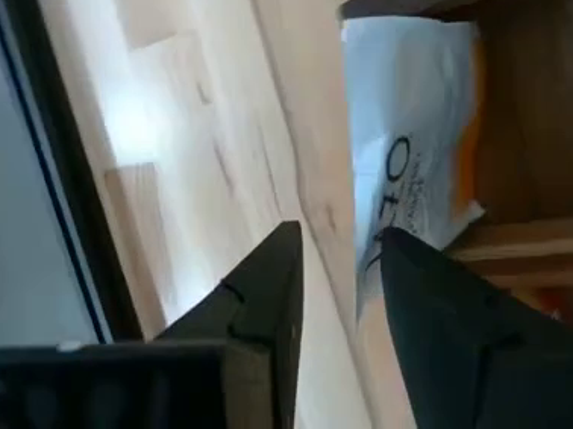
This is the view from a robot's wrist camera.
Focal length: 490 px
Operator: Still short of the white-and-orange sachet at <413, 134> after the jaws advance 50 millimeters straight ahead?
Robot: no
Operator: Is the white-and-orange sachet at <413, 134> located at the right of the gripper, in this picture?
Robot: yes
